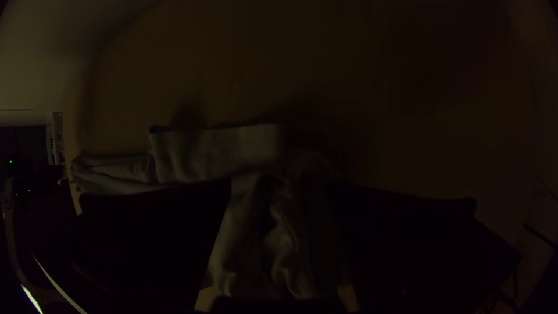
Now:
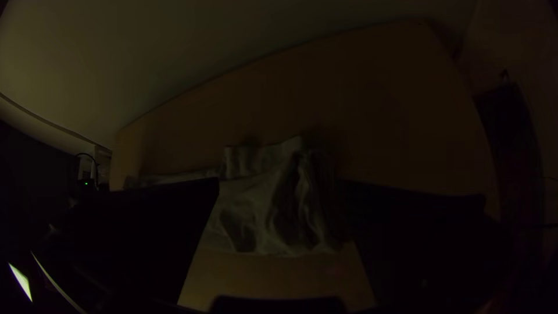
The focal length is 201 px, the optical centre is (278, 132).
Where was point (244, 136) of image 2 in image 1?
[178, 106]
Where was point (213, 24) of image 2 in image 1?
out of view
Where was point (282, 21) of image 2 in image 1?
out of view
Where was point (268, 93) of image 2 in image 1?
[219, 24]
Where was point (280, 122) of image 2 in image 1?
[238, 82]
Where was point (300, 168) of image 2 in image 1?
[275, 209]
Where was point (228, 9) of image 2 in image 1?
out of view
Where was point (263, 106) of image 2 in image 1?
[209, 49]
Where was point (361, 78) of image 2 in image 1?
[401, 13]
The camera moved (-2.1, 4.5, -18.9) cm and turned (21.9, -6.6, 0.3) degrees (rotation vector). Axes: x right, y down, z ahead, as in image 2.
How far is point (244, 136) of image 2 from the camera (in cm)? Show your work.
Match in image 1: (178, 106)
Lens distortion: too large to triangulate
Depth by eye ≈ 40.6 cm
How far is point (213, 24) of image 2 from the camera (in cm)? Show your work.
Match in image 1: out of view, so can't triangulate
Depth by eye ≈ 37.9 cm
